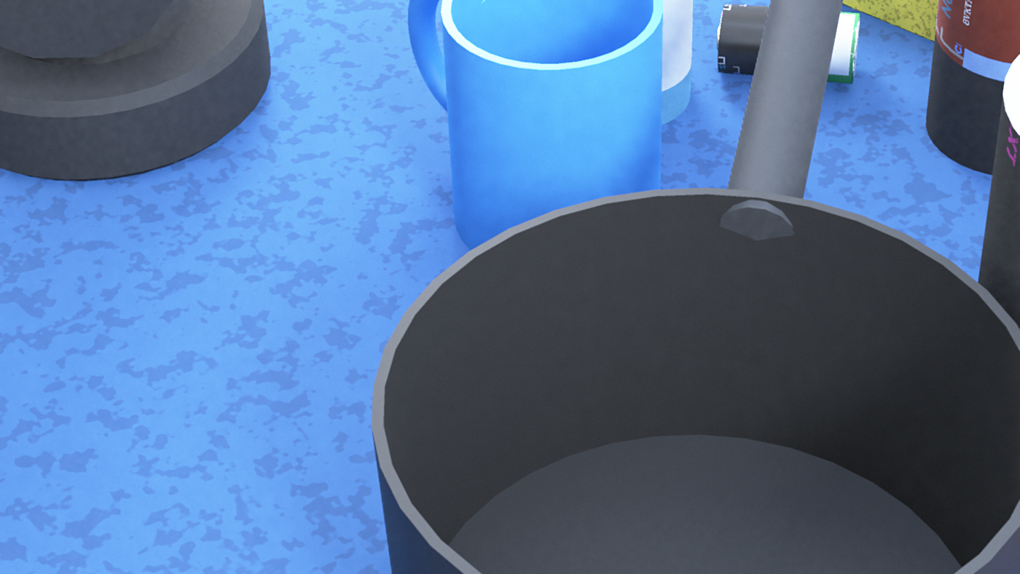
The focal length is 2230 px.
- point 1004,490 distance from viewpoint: 59.2 cm
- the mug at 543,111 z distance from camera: 70.2 cm
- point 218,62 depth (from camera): 79.2 cm
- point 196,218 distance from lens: 77.7 cm
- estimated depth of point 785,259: 63.2 cm
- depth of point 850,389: 64.8 cm
